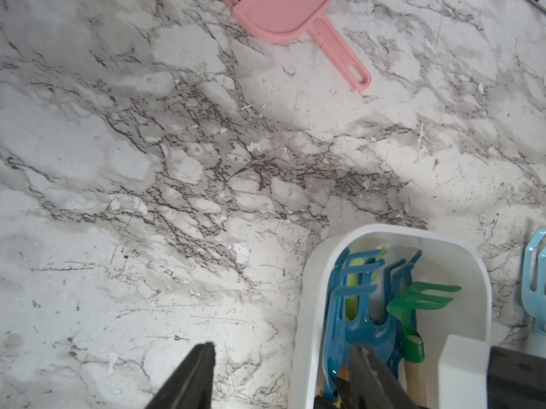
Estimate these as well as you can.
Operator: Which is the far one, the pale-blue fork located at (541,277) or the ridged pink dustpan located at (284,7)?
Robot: the pale-blue fork
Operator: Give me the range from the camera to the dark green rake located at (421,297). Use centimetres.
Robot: 23.3 centimetres
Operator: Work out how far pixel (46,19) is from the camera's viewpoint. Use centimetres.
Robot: 20.4 centimetres
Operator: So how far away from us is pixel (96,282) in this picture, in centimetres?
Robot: 20.5 centimetres
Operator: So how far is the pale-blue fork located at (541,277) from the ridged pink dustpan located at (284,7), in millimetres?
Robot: 425 millimetres
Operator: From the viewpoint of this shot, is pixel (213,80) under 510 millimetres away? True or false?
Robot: true
